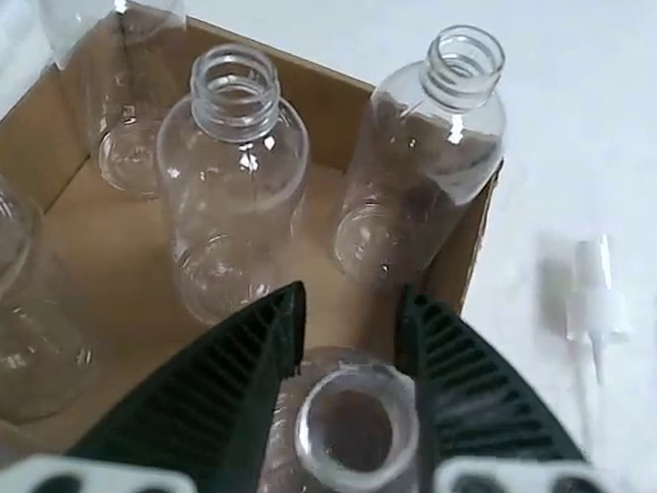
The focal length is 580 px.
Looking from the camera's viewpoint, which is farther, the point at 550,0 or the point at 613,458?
the point at 550,0

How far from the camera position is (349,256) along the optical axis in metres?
0.24

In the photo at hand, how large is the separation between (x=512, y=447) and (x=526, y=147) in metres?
0.23

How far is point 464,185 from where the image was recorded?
0.18 m

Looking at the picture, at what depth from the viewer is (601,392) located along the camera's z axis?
0.765 ft

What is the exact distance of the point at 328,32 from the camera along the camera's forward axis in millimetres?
312

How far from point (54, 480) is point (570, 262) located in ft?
0.77

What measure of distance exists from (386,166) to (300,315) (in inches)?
2.55

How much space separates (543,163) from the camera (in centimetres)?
28.7

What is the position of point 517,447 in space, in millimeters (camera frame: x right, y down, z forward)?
(27, 29, 85)

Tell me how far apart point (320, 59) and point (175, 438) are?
0.812ft

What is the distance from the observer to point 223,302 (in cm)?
21.2

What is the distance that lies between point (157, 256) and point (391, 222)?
0.10 m

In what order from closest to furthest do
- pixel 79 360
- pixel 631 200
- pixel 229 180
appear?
pixel 229 180
pixel 79 360
pixel 631 200

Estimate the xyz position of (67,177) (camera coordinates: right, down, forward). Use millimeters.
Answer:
(-107, -28, 241)

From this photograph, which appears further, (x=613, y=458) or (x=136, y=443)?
(x=613, y=458)

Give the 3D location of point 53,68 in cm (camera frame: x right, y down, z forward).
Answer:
(-10.0, -6.5, 21.2)

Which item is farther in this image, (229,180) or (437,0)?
(437,0)

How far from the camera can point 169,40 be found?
192mm

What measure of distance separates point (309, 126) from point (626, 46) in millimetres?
220

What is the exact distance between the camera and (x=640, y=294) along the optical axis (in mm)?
258

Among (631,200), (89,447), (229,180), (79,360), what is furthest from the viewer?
(631,200)

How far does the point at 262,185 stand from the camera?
0.16 m
